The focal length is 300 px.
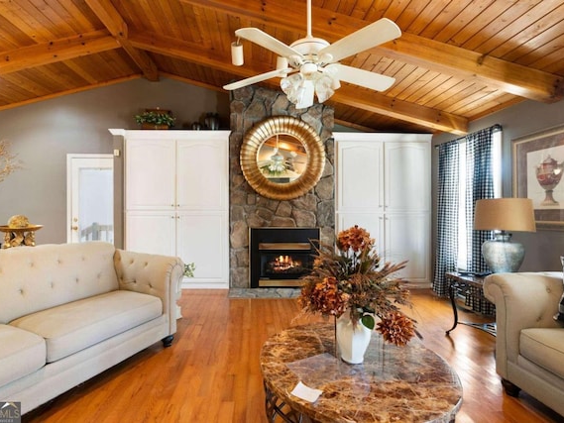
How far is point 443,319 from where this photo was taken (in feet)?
11.2

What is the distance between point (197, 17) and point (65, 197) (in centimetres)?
377

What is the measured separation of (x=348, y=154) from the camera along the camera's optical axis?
4578 millimetres

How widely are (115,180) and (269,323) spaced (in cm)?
304

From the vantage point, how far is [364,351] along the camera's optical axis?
1521mm

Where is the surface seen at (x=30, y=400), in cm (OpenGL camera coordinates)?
(-142, -106, -166)

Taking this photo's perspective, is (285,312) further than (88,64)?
No

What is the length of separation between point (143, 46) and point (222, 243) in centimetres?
277

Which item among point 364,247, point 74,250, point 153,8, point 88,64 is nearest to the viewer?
point 364,247

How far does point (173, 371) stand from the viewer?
2.25 metres

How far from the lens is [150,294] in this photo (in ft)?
8.68

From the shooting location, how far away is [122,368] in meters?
2.31

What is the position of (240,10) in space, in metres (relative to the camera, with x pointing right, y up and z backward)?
(-0.36, 1.73, -2.59)

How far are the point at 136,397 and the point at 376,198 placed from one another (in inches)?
150

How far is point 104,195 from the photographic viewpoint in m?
5.08

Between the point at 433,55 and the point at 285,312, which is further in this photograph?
the point at 285,312

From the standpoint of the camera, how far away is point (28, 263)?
7.24 feet

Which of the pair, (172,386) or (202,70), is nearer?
(172,386)

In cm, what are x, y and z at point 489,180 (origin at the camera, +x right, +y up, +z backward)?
(237, 35, -351)

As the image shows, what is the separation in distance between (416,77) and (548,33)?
1.19 m

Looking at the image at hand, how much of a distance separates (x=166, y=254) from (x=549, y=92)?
184 inches

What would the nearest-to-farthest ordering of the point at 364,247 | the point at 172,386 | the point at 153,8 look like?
the point at 364,247 → the point at 172,386 → the point at 153,8

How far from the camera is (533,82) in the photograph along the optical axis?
2706 mm
